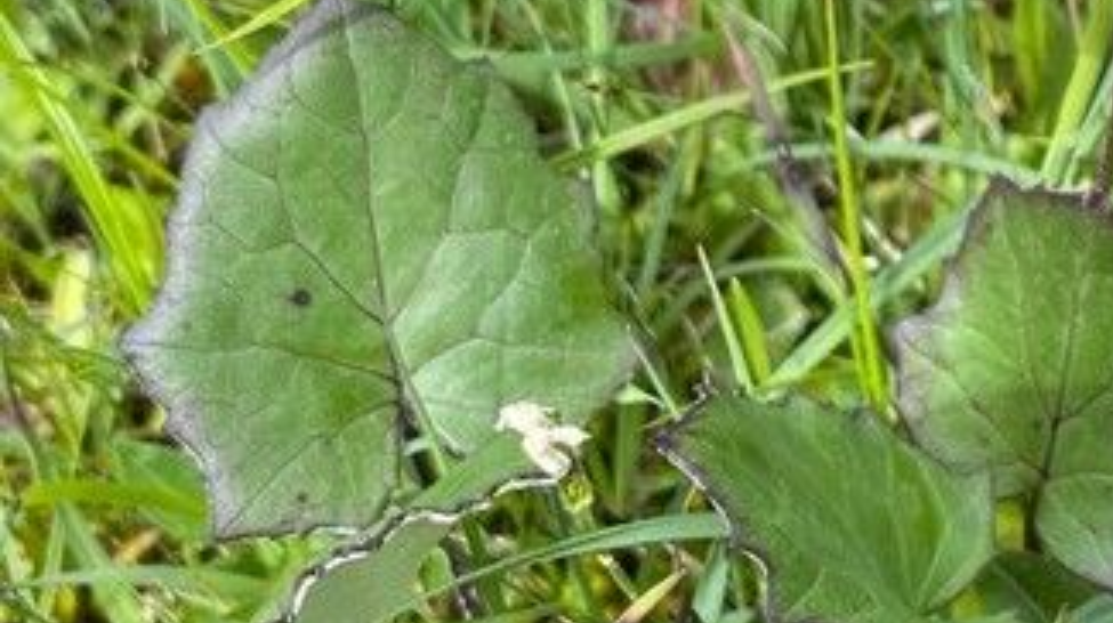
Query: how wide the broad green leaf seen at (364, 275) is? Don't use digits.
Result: Five centimetres
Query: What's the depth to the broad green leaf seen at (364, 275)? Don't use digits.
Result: Thirty-one centimetres
